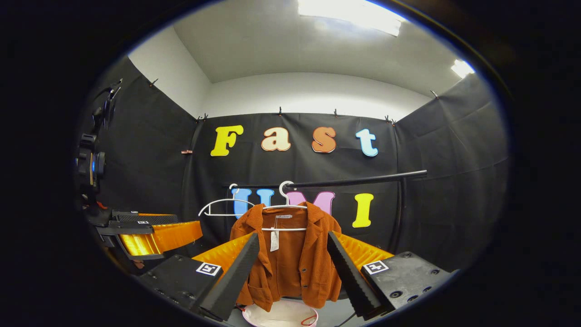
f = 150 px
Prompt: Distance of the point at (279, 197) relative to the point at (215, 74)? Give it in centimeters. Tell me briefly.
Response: Best guess: 244.7cm.

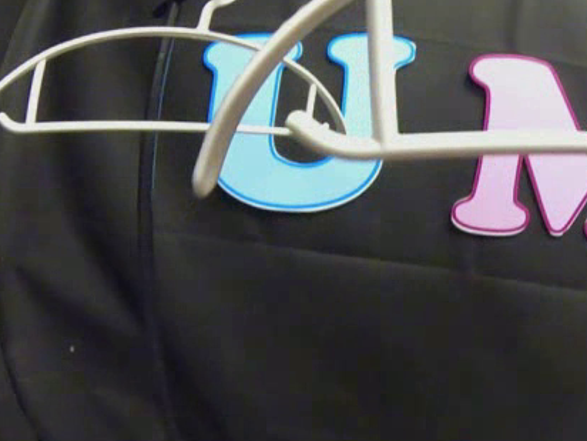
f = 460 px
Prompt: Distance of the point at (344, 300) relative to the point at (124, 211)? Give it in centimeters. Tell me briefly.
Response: Best guess: 43.5cm.

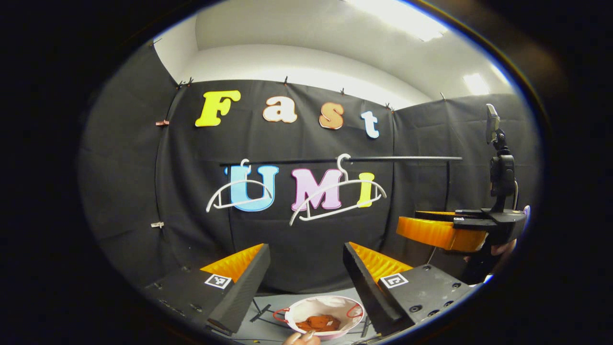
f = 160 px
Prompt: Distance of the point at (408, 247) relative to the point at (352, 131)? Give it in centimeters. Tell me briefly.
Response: Best guess: 108.7cm.

